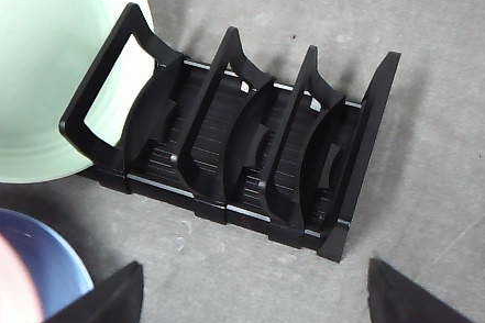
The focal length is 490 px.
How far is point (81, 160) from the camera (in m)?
0.337
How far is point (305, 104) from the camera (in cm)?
35.7
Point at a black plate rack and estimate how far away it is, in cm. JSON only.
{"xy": [253, 153], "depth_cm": 35.2}
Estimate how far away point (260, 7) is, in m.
0.431
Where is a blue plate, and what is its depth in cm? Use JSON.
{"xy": [58, 271], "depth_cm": 32.9}
